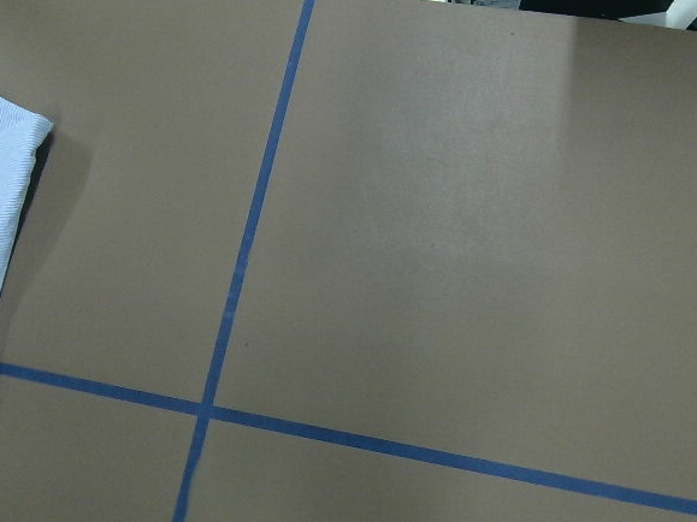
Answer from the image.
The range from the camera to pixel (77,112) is 21in.
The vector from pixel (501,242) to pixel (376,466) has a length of 8in.
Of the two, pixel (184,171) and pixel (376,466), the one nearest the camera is pixel (376,466).
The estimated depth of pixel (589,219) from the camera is 18in.
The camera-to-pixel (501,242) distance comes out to 18in.
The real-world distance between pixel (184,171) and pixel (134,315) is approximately 5in.
